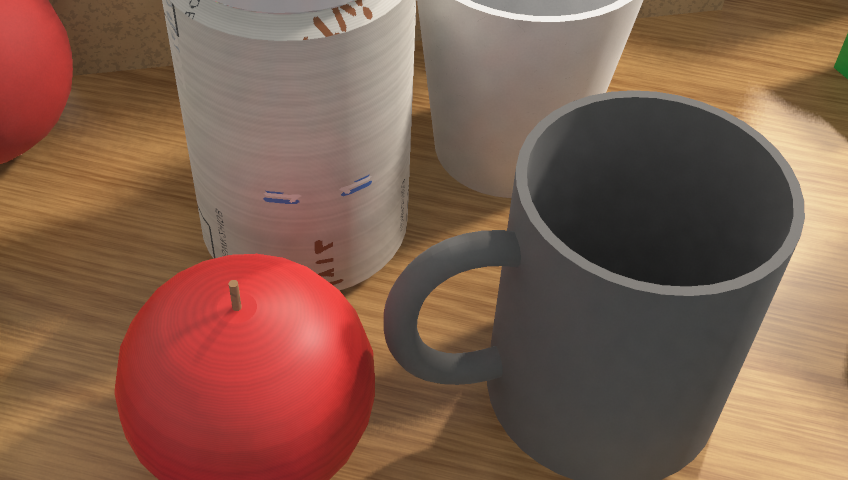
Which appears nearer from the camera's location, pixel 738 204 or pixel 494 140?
pixel 738 204

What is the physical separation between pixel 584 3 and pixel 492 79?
70 mm

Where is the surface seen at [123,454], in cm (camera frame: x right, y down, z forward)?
(-9.4, 6.7, 33.4)

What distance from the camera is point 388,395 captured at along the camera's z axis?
353 millimetres

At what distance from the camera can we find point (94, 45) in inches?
17.54

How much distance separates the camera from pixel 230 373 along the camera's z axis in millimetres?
278

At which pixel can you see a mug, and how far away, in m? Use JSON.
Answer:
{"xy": [597, 331], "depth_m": 0.280}

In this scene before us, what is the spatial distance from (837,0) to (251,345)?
1.201 ft

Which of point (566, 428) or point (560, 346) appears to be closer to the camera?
point (560, 346)

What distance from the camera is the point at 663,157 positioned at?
1.075ft

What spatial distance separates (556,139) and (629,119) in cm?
2.5

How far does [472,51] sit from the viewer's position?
1.172ft

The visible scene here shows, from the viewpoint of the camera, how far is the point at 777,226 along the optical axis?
29.7cm

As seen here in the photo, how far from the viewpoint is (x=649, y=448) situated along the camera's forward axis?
0.317 meters

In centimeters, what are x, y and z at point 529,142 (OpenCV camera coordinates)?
(2.9, -2.7, 29.7)

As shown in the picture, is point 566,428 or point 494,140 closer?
point 566,428

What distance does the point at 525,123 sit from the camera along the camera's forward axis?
379 mm

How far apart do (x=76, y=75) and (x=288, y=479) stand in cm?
24.1
